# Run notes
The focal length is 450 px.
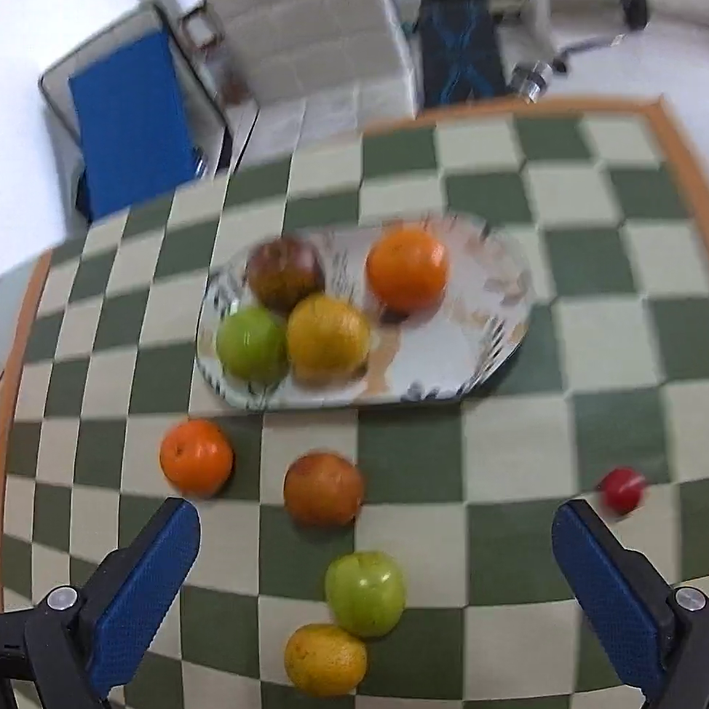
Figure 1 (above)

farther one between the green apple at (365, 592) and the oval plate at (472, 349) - The oval plate
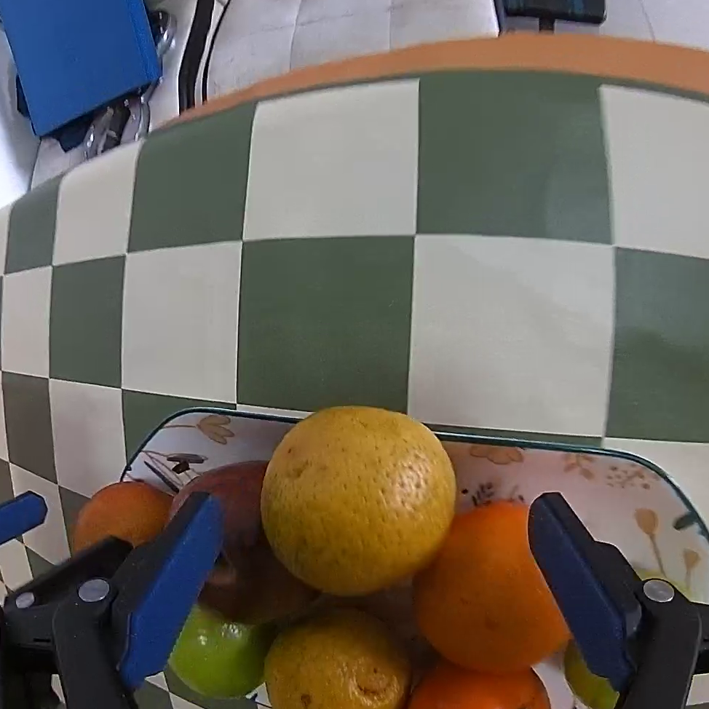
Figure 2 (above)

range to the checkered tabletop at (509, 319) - 0.169 m
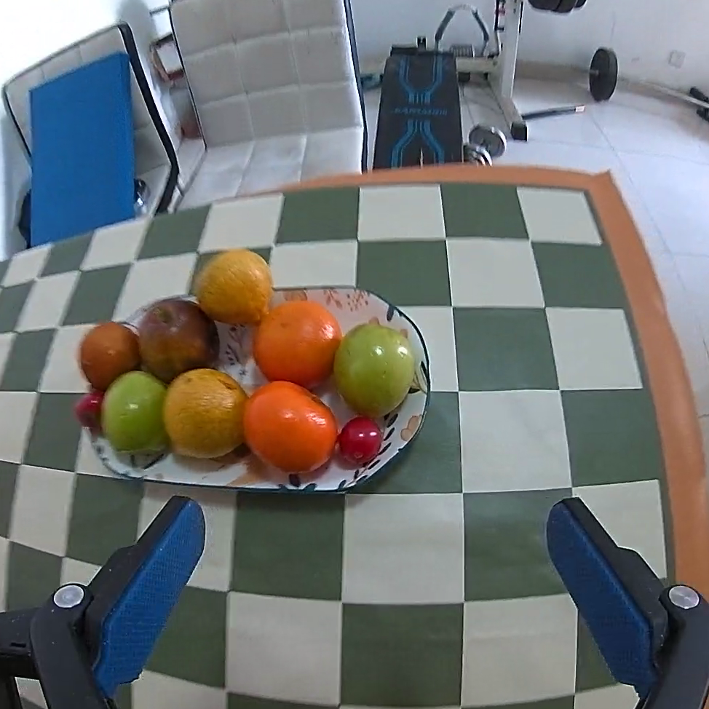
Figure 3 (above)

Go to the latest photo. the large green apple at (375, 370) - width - 0.058 m
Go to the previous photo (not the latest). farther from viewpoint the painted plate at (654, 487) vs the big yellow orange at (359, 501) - The painted plate
